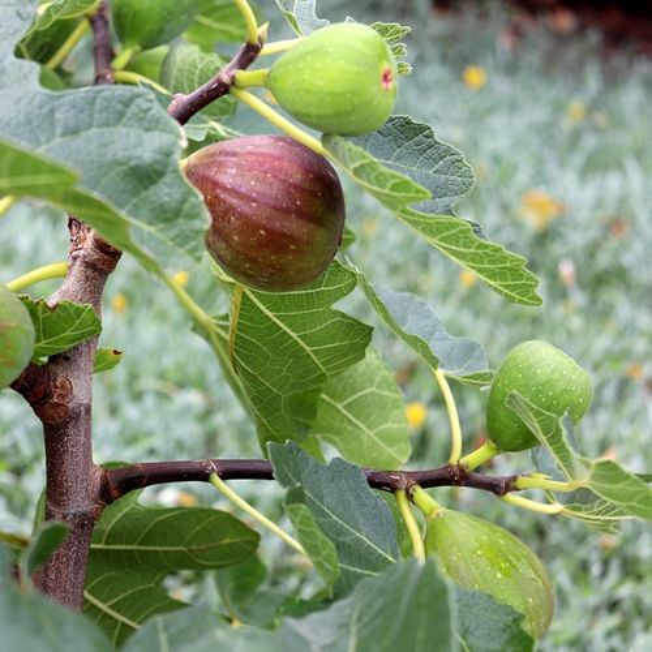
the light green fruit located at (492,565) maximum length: 0.046 m
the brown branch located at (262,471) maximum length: 0.123 m
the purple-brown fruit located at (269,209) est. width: 0.046 m
